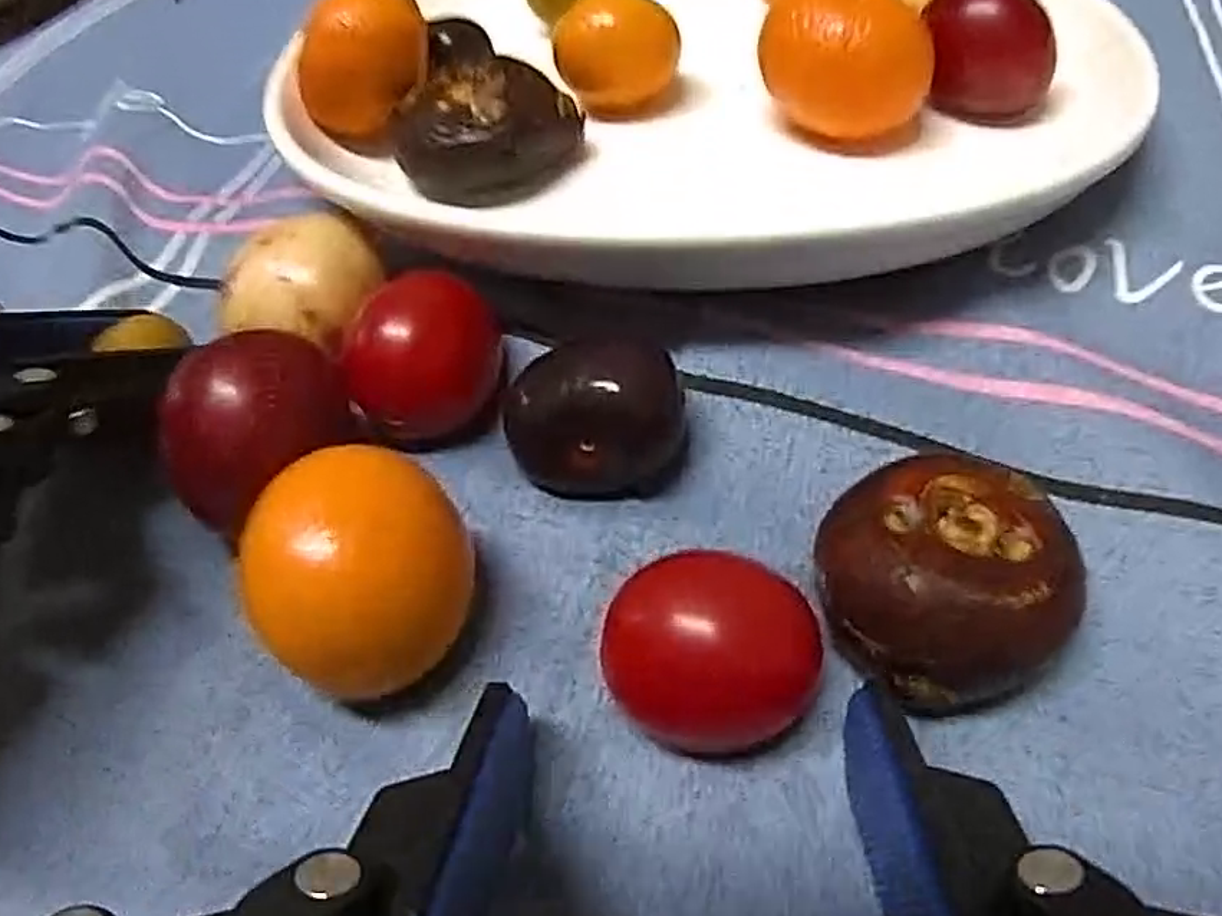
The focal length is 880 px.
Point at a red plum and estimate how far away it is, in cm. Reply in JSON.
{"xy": [252, 425], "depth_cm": 13.5}
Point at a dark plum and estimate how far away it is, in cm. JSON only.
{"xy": [596, 418], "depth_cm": 14.5}
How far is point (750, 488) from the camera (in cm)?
15.4
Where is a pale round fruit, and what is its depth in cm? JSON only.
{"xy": [302, 279], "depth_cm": 17.0}
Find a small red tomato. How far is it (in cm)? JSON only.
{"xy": [711, 652], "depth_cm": 11.3}
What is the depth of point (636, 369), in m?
0.15
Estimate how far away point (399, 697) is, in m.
0.13
